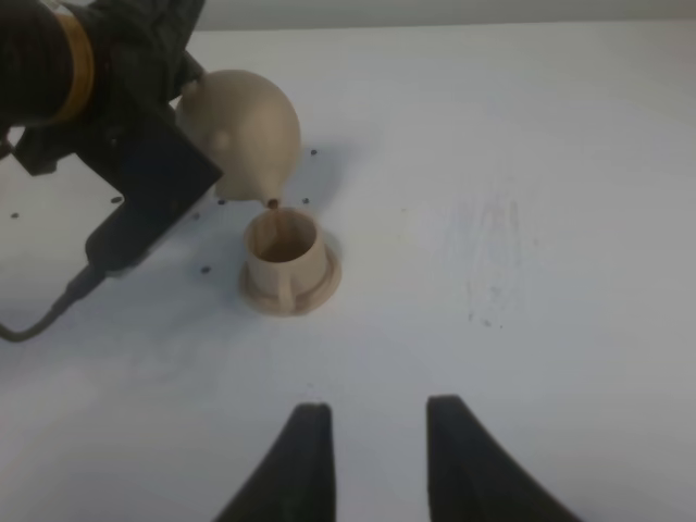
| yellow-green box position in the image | can't see any yellow-green box |
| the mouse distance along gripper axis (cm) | mouse not found |
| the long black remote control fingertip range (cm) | not in view |
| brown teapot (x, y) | column 256, row 129 |
